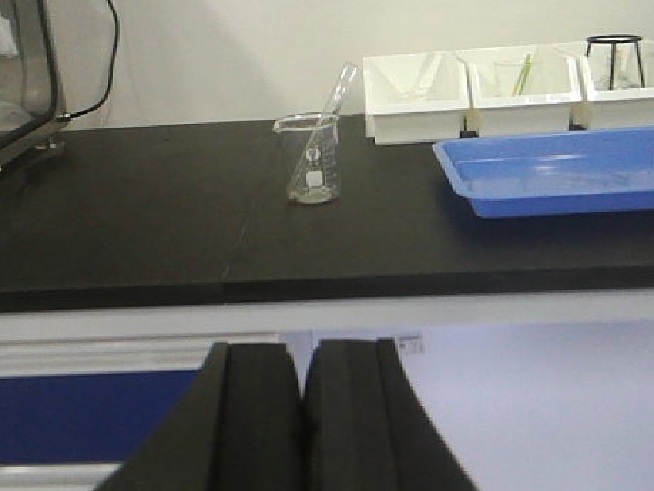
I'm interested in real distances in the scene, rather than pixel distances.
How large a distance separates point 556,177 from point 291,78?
607mm

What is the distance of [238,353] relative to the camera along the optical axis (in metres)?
0.117

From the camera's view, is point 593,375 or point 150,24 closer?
point 593,375

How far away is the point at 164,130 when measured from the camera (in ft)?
4.333

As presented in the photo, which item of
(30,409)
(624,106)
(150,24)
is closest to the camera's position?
(30,409)

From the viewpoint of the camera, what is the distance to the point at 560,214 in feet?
2.454

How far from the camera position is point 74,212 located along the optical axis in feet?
2.875

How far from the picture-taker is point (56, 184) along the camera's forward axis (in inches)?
39.78

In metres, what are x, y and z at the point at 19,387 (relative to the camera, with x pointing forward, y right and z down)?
(0.727, -0.319, 0.148)

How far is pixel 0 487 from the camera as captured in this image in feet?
2.528

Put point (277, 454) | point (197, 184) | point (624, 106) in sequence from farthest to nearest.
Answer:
point (624, 106)
point (197, 184)
point (277, 454)

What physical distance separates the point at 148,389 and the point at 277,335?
0.148 meters

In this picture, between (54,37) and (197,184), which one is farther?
(54,37)

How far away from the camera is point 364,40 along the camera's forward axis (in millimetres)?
1296

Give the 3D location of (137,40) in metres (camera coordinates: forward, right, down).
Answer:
(1.312, -0.361, -0.388)

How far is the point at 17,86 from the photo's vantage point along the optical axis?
1105mm

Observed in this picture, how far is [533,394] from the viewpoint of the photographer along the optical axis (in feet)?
3.661

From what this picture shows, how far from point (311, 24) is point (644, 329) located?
75.8cm

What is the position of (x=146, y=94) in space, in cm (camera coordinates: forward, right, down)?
(135.0, -35.4, -29.2)

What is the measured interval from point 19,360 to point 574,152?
2.368 ft

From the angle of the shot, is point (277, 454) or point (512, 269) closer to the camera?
point (277, 454)

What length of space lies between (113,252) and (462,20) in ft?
2.705

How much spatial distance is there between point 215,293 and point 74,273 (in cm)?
15.0
